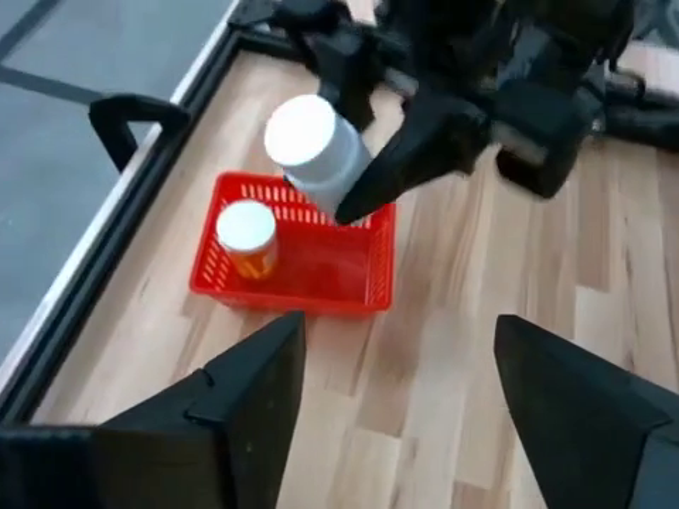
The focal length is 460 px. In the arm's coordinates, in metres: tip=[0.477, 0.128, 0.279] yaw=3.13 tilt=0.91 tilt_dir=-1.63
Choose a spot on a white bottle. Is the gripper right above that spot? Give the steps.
White bottle: at (316, 147)
Where the gripper would land: (358, 480)
Gap right in the image ≈ -0.029 m
Gap up in the image ≈ 0.105 m
Image right, in the arm's axes = (cos(yaw), sin(yaw)) = (cos(3.13), sin(3.13)) = (-1.000, 0.012)
Image up, in the arm's axes = (-sin(yaw), cos(yaw)) = (-0.012, -1.000)
Move = gap right × image right + gap up × image up = -0.029 × (-1.000, 0.012) + 0.105 × (-0.012, -1.000) = (0.028, -0.105) m
Goal = tip + move = (0.477, 0.128) + (0.028, -0.105) = (0.505, 0.023) m
Distance to move = √(0.028² + (-0.105)²) = 0.109 m
Lined up (within 0.02 m)? 0.109 ≥ 0.02, so no
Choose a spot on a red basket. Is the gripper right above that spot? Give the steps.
Red basket: at (331, 277)
Where the gripper would land: (358, 480)
Gap right in the image ≈ -0.026 m
Gap up in the image ≈ 0.163 m
Image right, in the arm's axes = (cos(yaw), sin(yaw)) = (cos(3.13), sin(3.13)) = (-1.000, 0.012)
Image up, in the arm's axes = (-sin(yaw), cos(yaw)) = (-0.012, -1.000)
Move = gap right × image right + gap up × image up = -0.026 × (-1.000, 0.012) + 0.163 × (-0.012, -1.000) = (0.024, -0.163) m
Goal = tip + move = (0.477, 0.128) + (0.024, -0.163) = (0.501, -0.035) m
Distance to move = √(0.024² + (-0.163)²) = 0.165 m
Lined up (within 0.02 m)? 0.165 ≥ 0.02, so no
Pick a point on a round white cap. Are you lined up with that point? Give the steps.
Round white cap: at (246, 224)
Where the gripper would land: (358, 480)
Gap right in the image ≈ -0.091 m
Gap up in the image ≈ 0.169 m
Image right, in the arm's axes = (cos(yaw), sin(yaw)) = (cos(3.13), sin(3.13)) = (-1.000, 0.012)
Image up, in the arm's axes = (-sin(yaw), cos(yaw)) = (-0.012, -1.000)
Move = gap right × image right + gap up × image up = -0.091 × (-1.000, 0.012) + 0.169 × (-0.012, -1.000) = (0.089, -0.170) m
Goal = tip + move = (0.477, 0.128) + (0.089, -0.170) = (0.566, -0.042) m
Distance to move = √(0.089² + (-0.170)²) = 0.192 m
Lined up (within 0.02 m)? 0.192 ≥ 0.02, so no
